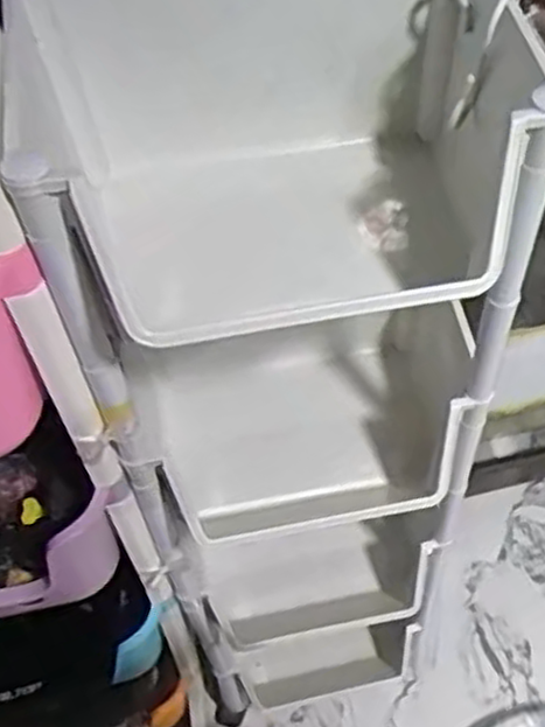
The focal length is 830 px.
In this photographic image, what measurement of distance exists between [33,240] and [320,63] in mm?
310

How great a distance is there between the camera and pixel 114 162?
0.720 meters

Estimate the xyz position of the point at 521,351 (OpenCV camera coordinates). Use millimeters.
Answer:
(379, -17, 1234)

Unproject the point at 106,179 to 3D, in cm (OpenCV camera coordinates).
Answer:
(-13.3, -15.1, 72.3)

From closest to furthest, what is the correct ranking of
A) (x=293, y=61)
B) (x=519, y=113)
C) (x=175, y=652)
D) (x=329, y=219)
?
(x=519, y=113) < (x=293, y=61) < (x=329, y=219) < (x=175, y=652)

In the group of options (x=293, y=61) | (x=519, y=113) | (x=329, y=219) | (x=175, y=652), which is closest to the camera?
(x=519, y=113)

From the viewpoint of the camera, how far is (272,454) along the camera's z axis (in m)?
0.994

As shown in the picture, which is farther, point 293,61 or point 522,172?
point 293,61

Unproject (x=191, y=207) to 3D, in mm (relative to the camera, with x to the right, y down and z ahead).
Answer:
(-68, -137, 763)

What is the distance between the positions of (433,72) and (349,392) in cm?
40.5

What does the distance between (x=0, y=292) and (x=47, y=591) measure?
0.373 metres

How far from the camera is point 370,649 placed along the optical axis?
1326 millimetres

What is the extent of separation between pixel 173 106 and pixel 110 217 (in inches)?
4.11

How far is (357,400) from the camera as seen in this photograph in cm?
99.5

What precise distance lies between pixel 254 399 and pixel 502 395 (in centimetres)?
50.1

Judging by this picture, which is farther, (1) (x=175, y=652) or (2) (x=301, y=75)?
(1) (x=175, y=652)

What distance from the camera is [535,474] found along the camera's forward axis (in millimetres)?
1586

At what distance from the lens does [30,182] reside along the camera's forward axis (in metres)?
0.484

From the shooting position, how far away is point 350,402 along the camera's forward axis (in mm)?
996

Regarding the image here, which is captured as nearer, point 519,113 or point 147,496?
point 519,113

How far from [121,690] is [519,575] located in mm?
723

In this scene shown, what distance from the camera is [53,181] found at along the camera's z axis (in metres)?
0.484

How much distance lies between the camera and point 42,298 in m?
0.553
